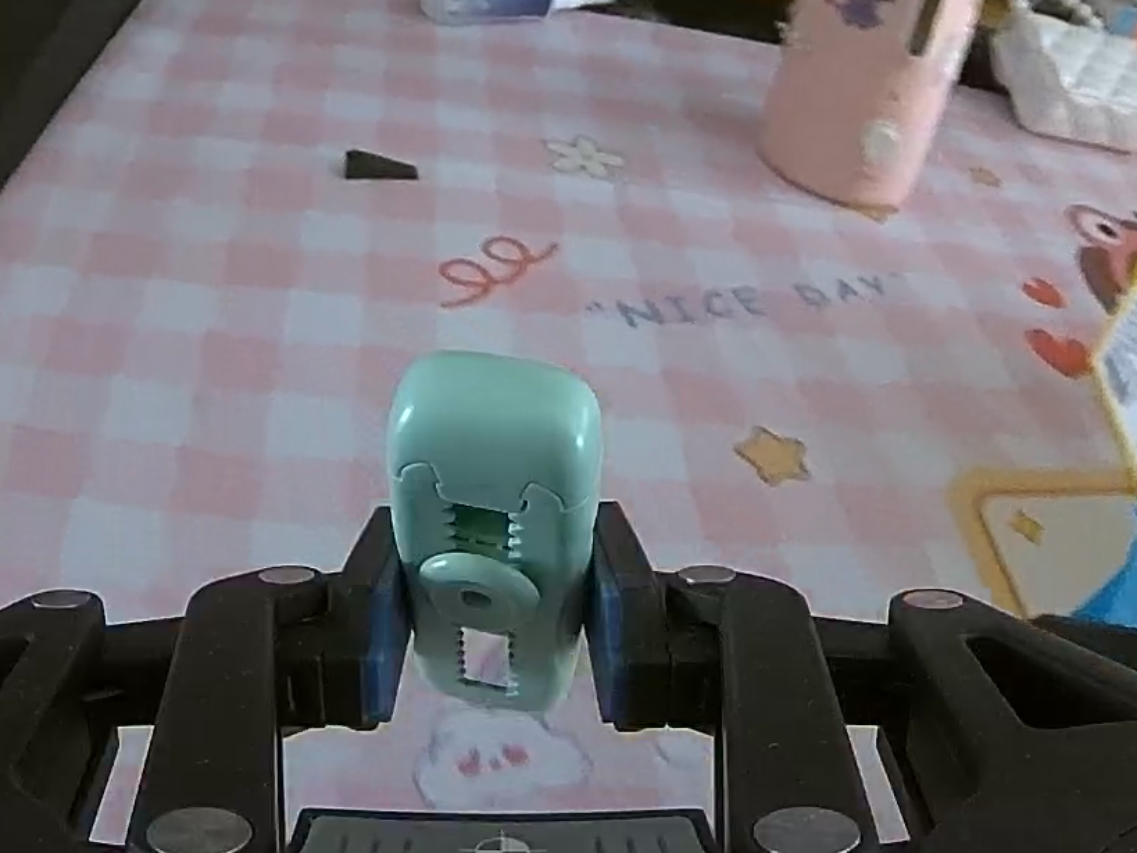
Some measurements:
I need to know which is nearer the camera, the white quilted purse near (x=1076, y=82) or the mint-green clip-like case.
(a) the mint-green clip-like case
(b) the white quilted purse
(a)
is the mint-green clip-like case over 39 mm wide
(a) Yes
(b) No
(b)
